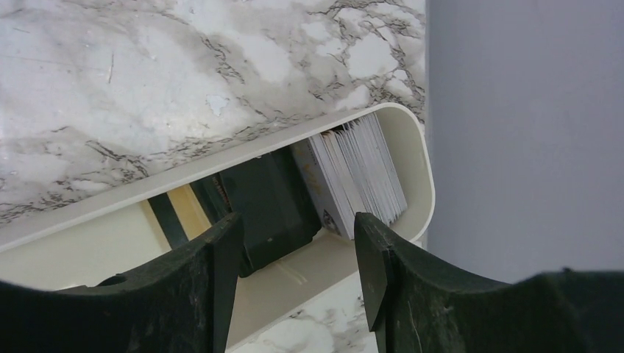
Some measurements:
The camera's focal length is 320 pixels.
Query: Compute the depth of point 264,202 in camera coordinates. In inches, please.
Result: around 9in
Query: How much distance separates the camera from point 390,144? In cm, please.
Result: around 24cm
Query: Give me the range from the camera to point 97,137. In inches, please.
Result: around 8in
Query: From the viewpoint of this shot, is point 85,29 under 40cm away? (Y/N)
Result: Y
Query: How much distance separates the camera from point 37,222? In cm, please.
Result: around 16cm
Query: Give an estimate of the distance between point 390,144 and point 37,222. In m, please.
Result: around 0.22m
